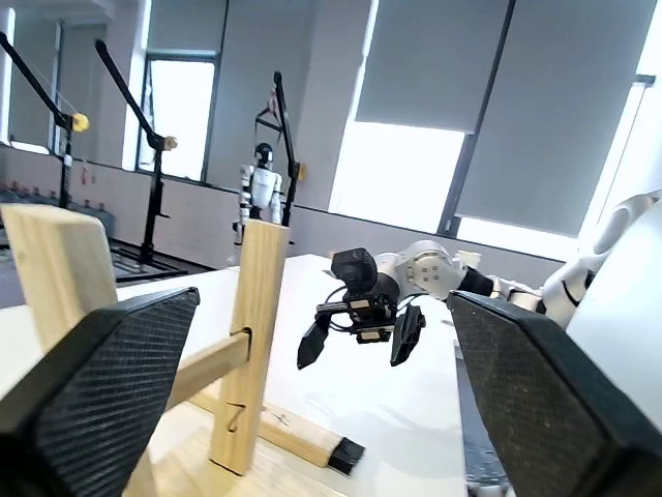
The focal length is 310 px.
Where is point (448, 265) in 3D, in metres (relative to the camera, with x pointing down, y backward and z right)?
(-0.007, -0.406, 0.153)

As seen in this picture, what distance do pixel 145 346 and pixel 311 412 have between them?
1.212 ft

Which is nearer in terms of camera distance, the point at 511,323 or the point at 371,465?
the point at 511,323

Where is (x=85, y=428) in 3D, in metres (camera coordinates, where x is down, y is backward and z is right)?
(0.031, -0.061, -0.048)

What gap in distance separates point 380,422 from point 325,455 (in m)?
0.121

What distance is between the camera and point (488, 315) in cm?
7.7

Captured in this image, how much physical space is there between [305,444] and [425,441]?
0.167 metres

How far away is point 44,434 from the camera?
0.055 metres

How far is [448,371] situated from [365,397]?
22.1 cm

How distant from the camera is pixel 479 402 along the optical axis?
0.082 meters

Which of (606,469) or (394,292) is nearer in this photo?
(606,469)

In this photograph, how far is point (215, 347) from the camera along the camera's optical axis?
0.225 metres

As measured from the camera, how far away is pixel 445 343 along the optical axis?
0.727 metres

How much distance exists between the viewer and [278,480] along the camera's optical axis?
0.934 ft

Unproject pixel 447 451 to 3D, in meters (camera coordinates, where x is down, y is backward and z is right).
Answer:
(0.222, -0.387, 0.143)

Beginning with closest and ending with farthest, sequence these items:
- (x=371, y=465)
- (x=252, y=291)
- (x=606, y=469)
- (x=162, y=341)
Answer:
(x=606, y=469) → (x=162, y=341) → (x=252, y=291) → (x=371, y=465)

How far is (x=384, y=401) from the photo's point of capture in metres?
0.460

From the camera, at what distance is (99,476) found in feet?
0.212

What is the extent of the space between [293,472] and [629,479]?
0.310 meters

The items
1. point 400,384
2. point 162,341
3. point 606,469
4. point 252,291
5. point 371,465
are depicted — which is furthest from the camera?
point 400,384

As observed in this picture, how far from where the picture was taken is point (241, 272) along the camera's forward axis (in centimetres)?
24.1
